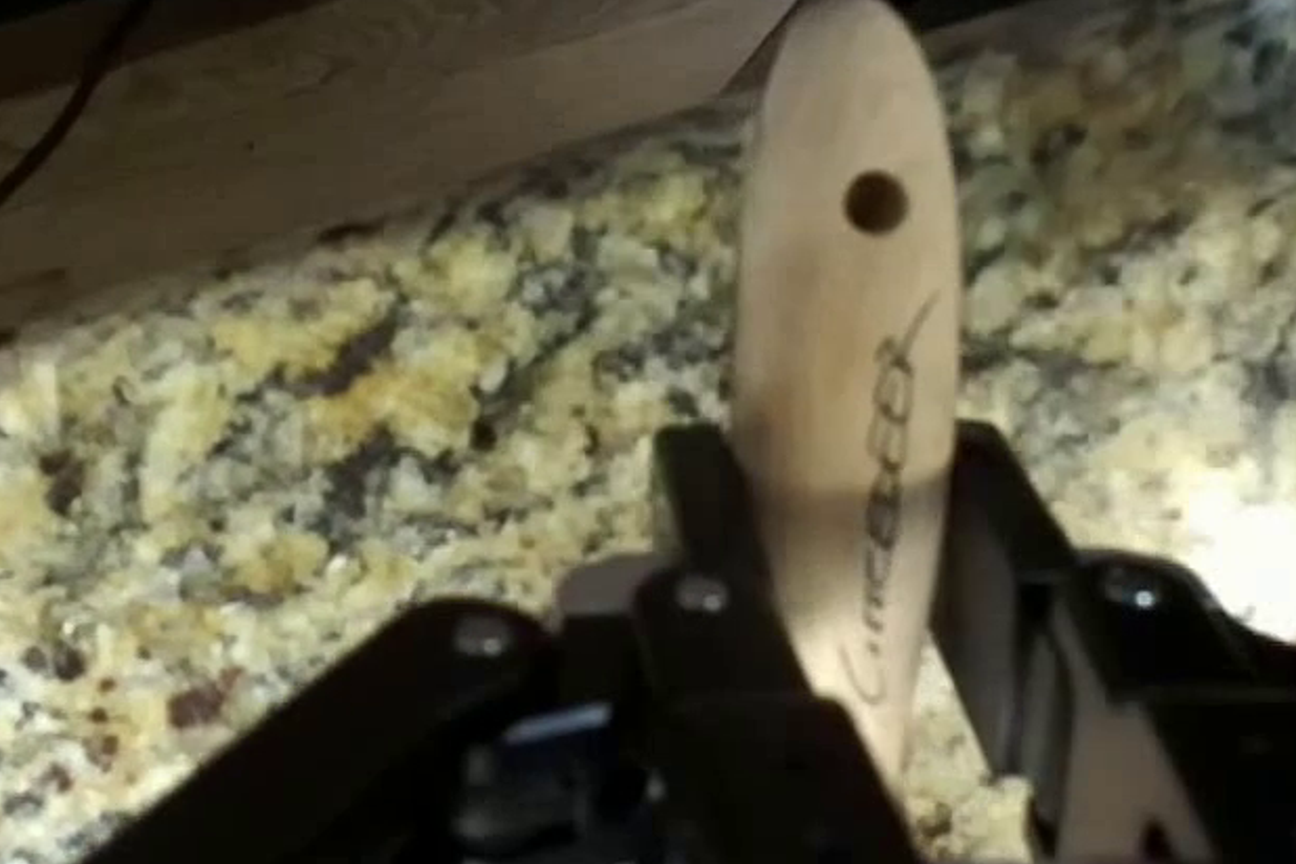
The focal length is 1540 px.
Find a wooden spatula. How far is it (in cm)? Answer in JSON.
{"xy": [846, 376], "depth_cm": 15.1}
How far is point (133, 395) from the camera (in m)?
0.20
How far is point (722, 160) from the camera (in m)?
0.20
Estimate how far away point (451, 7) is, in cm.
105.9
